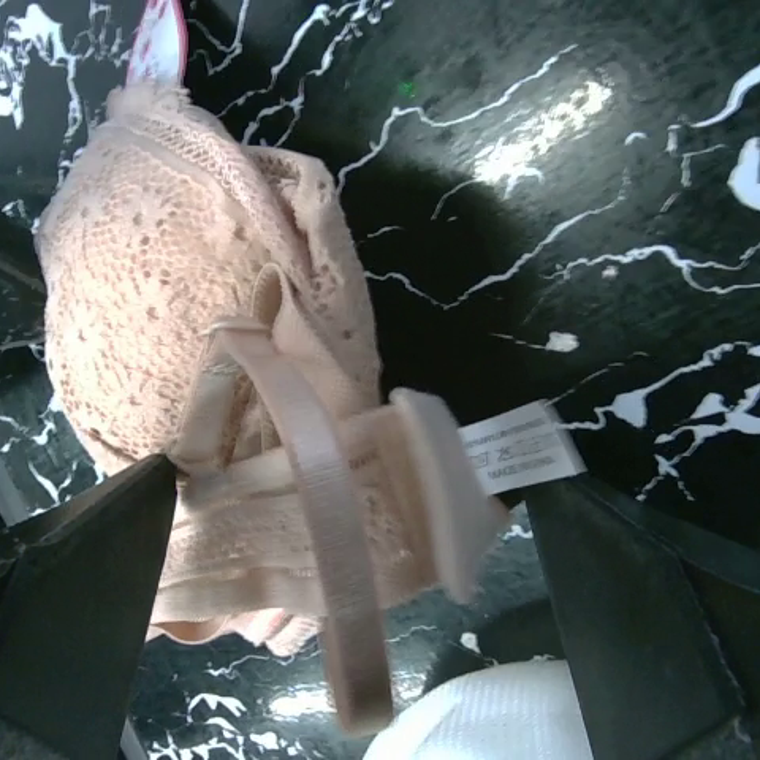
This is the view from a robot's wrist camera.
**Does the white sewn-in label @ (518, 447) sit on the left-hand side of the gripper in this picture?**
no

